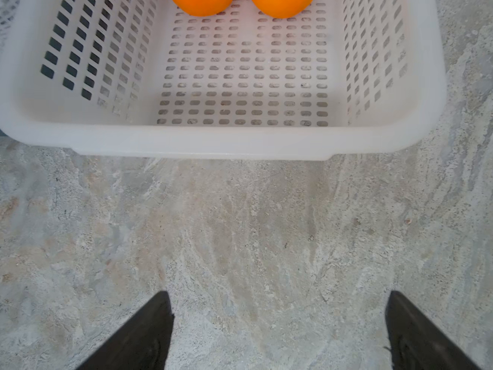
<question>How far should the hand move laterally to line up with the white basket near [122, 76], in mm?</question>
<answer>left by 144 millimeters</answer>
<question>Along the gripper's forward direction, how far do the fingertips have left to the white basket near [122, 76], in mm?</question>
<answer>178 millimeters</answer>
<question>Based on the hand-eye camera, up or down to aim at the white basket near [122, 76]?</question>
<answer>up</answer>
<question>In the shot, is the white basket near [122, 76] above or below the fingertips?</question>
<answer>above</answer>
